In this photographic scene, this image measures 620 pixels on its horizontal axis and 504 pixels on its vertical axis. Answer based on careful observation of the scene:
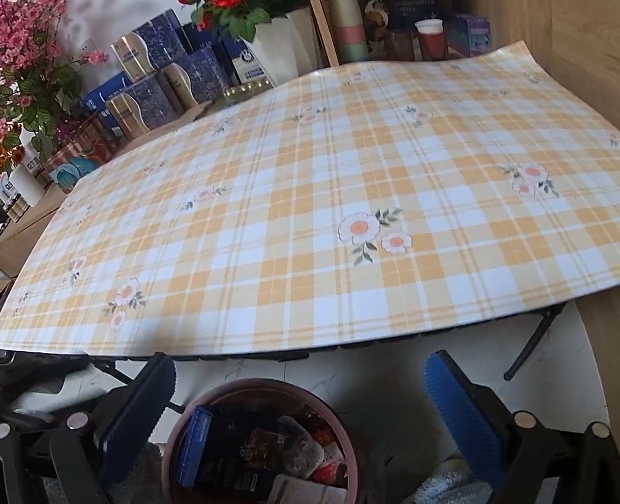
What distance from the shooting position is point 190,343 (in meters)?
0.249

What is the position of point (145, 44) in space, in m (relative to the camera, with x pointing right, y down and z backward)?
(-0.462, -0.603, -0.657)

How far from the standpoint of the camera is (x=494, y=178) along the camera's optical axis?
0.922ft

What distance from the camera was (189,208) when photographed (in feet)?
1.274

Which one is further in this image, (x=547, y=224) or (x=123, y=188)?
(x=123, y=188)

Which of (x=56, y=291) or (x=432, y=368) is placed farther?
(x=56, y=291)

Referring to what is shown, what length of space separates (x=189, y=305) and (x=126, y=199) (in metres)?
0.331

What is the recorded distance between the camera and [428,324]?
206mm

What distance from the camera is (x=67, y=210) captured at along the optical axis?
0.587 meters

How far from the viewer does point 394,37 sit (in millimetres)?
580

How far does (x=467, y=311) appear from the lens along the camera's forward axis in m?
0.202

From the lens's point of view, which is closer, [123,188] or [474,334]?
[123,188]

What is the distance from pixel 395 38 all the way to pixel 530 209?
562mm

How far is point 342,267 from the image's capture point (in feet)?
0.853

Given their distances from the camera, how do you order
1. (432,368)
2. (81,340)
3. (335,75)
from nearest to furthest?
(432,368)
(81,340)
(335,75)

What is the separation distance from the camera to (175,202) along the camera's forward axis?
16.24 inches

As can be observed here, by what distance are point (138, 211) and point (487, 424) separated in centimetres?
49.8

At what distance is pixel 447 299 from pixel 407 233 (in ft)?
0.243

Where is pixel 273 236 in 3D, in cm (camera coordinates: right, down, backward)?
(-3.6, -1.5, -30.8)

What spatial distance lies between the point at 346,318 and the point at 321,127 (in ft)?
1.039

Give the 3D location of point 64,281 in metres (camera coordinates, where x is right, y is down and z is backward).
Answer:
(-0.387, 0.041, -0.383)

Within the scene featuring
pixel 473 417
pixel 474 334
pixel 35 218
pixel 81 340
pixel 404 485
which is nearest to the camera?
pixel 473 417

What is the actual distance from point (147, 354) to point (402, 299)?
228mm
